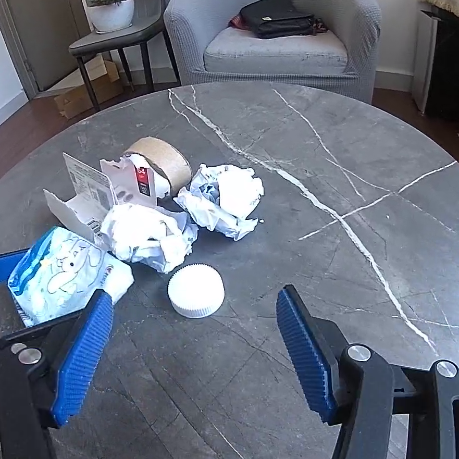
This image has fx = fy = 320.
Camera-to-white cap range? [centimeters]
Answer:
17.1 cm
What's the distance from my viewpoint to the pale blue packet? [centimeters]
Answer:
17.3 cm
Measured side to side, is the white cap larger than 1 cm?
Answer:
yep
